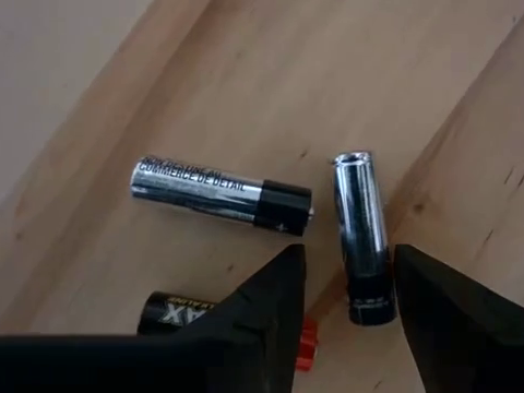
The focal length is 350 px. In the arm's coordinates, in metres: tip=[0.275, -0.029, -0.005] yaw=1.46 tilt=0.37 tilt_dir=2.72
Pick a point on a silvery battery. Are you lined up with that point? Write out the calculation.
Silvery battery: pixel (360, 236)
Where the gripper would land: (346, 261)
Error right in the picture ≈ 0.000 m
Error up in the picture ≈ 0.009 m
Picture right, in the arm's axes = (cos(yaw), sin(yaw)) = (cos(1.46), sin(1.46)) = (0.111, 0.994)
Picture up, in the arm's axes = (-sin(yaw), cos(yaw)) = (-0.994, 0.111)
Move = error right * picture right + error up * picture up = 0.000 * (0.111, 0.994) + 0.009 * (-0.994, 0.111) = (-0.009, 0.001) m
Target = tip + move = (0.275, -0.029) + (-0.009, 0.001) = (0.266, -0.028) m
Distance to move = sqrt((-0.009)^2 + 0.001^2) = 0.009 m
Lined up (within 0.02 m)? 0.009 < 0.02, so yes
